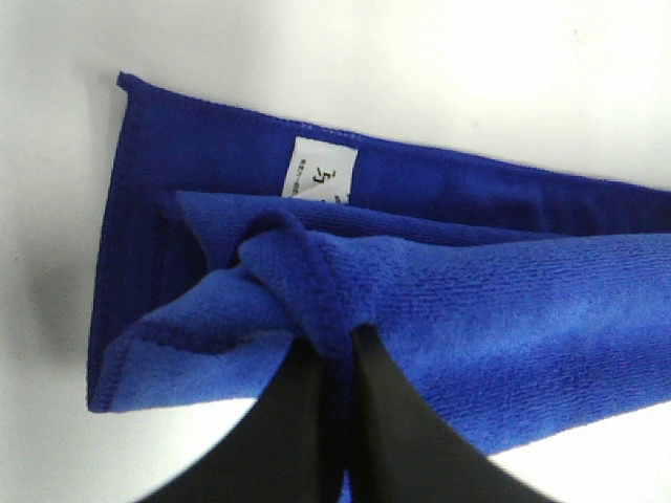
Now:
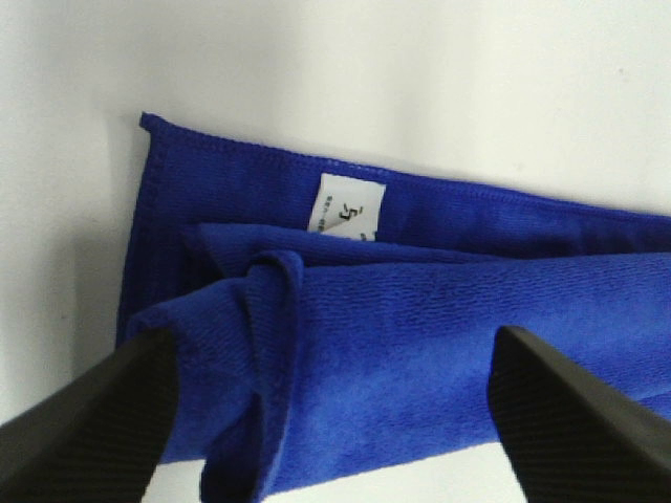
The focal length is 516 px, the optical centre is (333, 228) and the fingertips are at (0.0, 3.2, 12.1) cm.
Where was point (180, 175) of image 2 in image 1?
[157, 135]
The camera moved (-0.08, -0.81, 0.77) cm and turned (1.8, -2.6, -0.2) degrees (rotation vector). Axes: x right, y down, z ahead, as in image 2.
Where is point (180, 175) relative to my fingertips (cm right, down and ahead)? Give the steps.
In image 1: (157, 135)
Lens distortion: small
Without the rotation = (157, 135) rotated by (-1.8, 2.6, 0.2) degrees = (184, 152)
Disparity in y = 152 - 175 = -23 px
Pixels from centre = 152 - 228 = -76 px
Depth = (focal length * move down - pixels from centre * move ahead) / disparity = (516 * (-0.81) - (-76) * 0.77) / (-23) = (-417.96 - (-58.52)) / (-23) = -359.44 / (-23) = 15.6 cm
Right of the camera = (x - centre x) * depth / focal length = (180 - 333) * 15.6 / 516 = -4.6 cm
Down from the camera = (y - centre y) * depth / focal length = (175 - 228) * 15.6 / 516 = -1.6 cm
From the fingertips = (right, down, depth) - fingertips = (-4.6, -1.6, 15.6) - (0.0, 3.2, 12.1) = (-4.6, -4.8, 3.5) cm
Between the fingers? no
